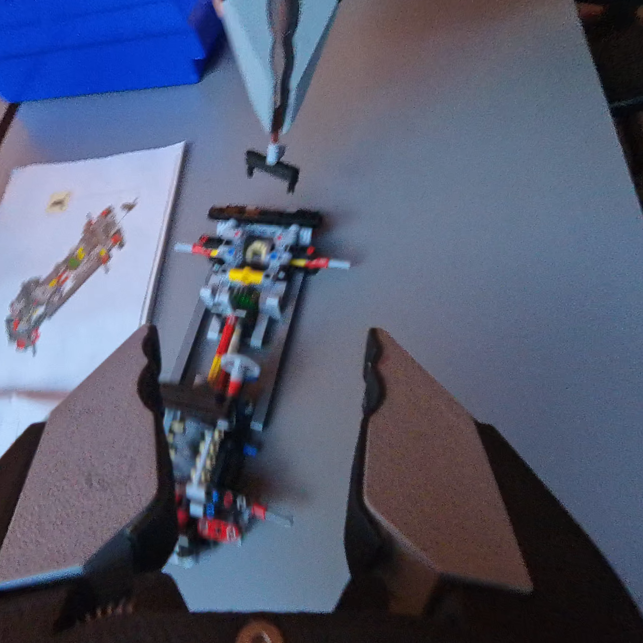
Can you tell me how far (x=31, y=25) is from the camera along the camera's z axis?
0.392 metres

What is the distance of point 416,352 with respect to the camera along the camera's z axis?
26.7 centimetres

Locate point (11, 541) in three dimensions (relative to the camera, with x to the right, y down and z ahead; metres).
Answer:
(-0.050, 0.036, 0.055)

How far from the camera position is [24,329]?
30.5 centimetres

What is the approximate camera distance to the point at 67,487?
0.214ft

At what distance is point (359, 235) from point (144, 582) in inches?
11.31

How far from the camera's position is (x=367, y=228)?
0.319 metres

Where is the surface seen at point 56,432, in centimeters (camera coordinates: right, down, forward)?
(-5.7, 2.4, 7.7)

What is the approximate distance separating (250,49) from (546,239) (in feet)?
0.709

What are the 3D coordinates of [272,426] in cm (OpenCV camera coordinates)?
(-3.3, 6.9, 25.1)

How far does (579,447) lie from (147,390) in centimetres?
23.1

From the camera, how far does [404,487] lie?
75mm

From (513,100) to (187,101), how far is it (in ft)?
0.980

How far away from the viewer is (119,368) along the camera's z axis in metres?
0.100

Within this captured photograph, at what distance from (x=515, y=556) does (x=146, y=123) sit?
478 mm

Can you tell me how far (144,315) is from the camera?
298 mm

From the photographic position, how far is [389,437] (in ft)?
0.285

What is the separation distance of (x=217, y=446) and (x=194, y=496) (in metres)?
0.030
